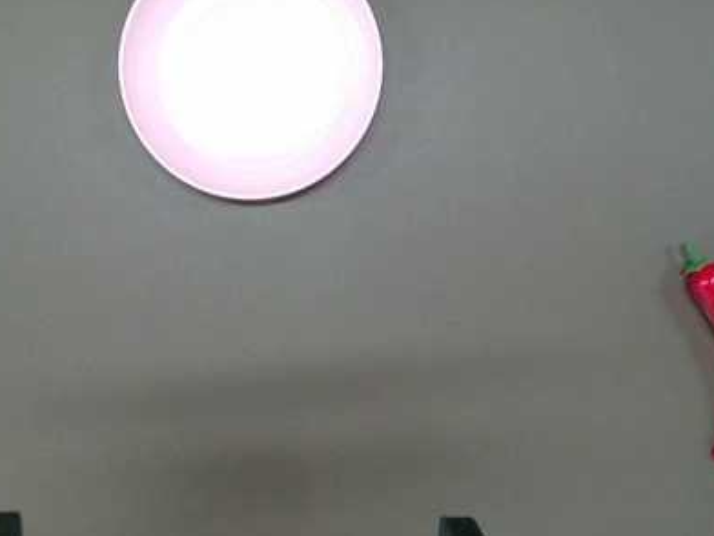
pink plate in view: Yes
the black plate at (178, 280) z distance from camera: Not visible
the point at (421, 443) distance to camera: 22.6 inches
